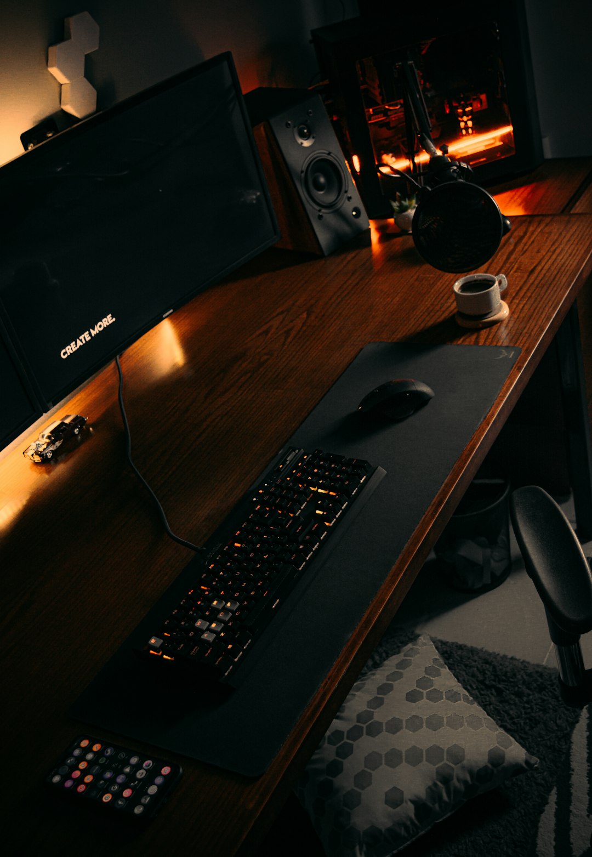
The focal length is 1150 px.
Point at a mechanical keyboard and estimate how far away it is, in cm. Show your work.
Position in the image: (258, 562)
Edge pixels: (174, 668), (343, 456)
Size in pixels = sqrt((343 - 174)^2 + (668 - 456)^2) = 271 px
Real size: about 34.7 cm
Distance from the camera = focal length * real size / size in pixels = 1150 * 34.7 / 271 = 147.3 cm
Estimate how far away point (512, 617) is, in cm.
221.0
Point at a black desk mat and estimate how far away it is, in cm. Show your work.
Position in the image: (335, 579)
Edge pixels: (174, 750), (482, 346)
Size in pixels = sqrt((482 - 174)^2 + (750 - 346)^2) = 508 px
Real size: about 63.6 cm
Distance from the camera = focal length * real size / size in pixels = 1150 * 63.6 / 508 = 144.0 cm
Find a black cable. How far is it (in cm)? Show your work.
Position in the image: (137, 470)
Edge pixels: (115, 359), (192, 549)
Size in pixels = sqrt((192 - 115)^2 + (549 - 359)^2) = 205 px
Real size: about 31.4 cm
Distance from the camera = focal length * real size / size in pixels = 1150 * 31.4 / 205 = 176.1 cm
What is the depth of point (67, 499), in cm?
170.8
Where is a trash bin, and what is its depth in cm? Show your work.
Position in the image: (477, 538)
Edge pixels: (465, 591), (491, 477)
Size in pixels = sqrt((491 - 465)^2 + (591 - 477)^2) = 117 px
Real size: about 23.2 cm
Distance from the camera = focal length * real size / size in pixels = 1150 * 23.2 / 117 = 228.0 cm
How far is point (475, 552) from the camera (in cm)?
225.7
